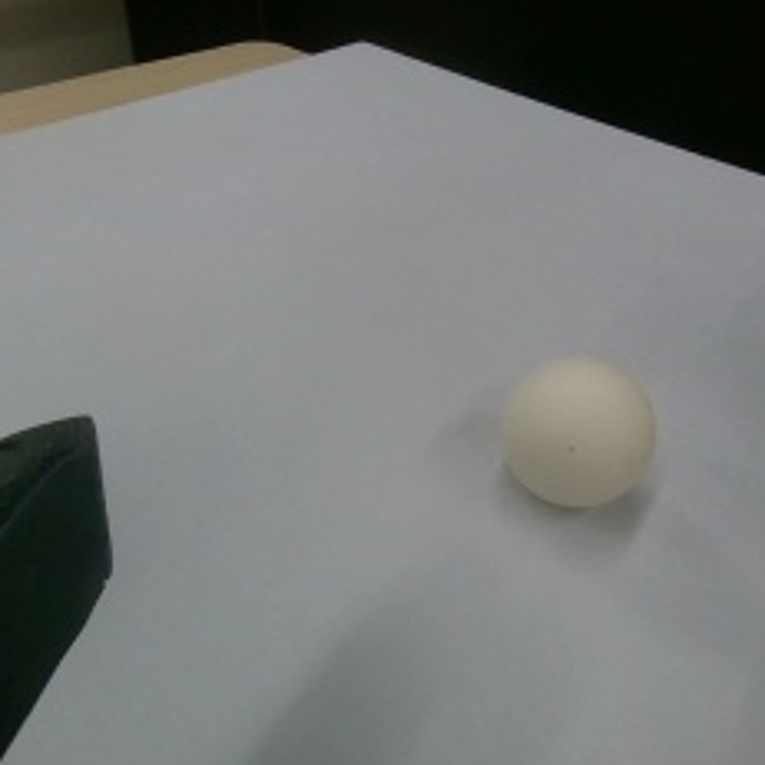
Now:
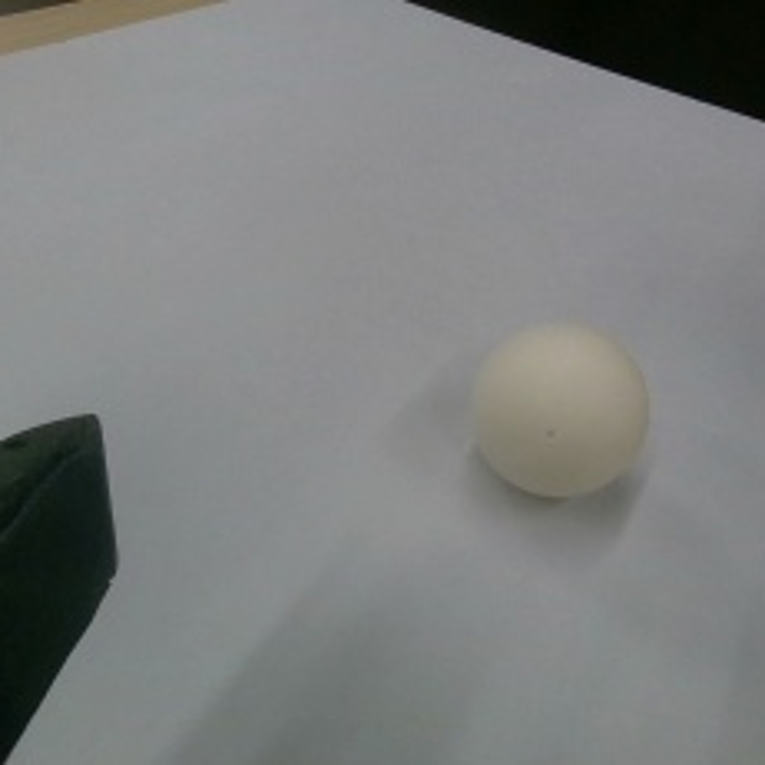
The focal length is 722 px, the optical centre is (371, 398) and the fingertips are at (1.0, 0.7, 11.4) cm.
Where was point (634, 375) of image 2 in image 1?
[644, 401]
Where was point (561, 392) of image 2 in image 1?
[580, 414]
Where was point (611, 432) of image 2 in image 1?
[624, 449]
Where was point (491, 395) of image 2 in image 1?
[518, 418]
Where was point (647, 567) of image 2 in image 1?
[658, 571]
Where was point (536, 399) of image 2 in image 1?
[559, 419]
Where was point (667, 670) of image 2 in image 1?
[677, 660]
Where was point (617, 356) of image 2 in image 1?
[630, 385]
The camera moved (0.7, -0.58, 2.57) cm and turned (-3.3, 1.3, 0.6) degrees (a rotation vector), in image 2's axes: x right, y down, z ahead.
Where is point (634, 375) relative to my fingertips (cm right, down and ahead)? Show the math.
In image 1: (644, 401)
Lens distortion: small, but there's too little parallax to triangulate reliably
Depth ≈ 16.0 cm
Right of the camera = (x - centre x) · depth / focal length = (634 - 371) · 16.0 / 722 = 5.8 cm
Down from the camera = (y - centre y) · depth / focal length = (375 - 398) · 16.0 / 722 = -0.5 cm
From the fingertips = (right, down, depth) - fingertips = (5.8, -0.5, 16.0) - (1.0, 0.7, 11.4) = (4.8, -1.2, 4.6) cm
Between the fingers? no
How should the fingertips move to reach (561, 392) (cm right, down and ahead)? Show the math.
In image 1: (580, 414)
Lens distortion: small
Corrected for the turn = (580, 414) rotated by (3.3, -1.3, -0.6) degrees = (562, 370)
Shift in y = 370 - 392 = -22 px
Pixels from centre = 370 - 398 = -28 px
Depth = (focal length · move down - pixels from centre · move ahead) / shift = (722 · (-0.58) - (-28) · 2.57) / (-22) = (-418.76 - (-71.96)) / (-22) = -346.8 / (-22) = 15.8 cm
Right of the camera = (x - centre x) · depth / focal length = (561 - 371) · 15.8 / 722 = 4.2 cm
Down from the camera = (y - centre y) · depth / focal length = (392 - 398) · 15.8 / 722 = -0.1 cm
From the fingertips = (right, down, depth) - fingertips = (4.2, -0.1, 15.8) - (1.0, 0.7, 11.4) = (3.2, -0.8, 4.4) cm
Between the fingers? no
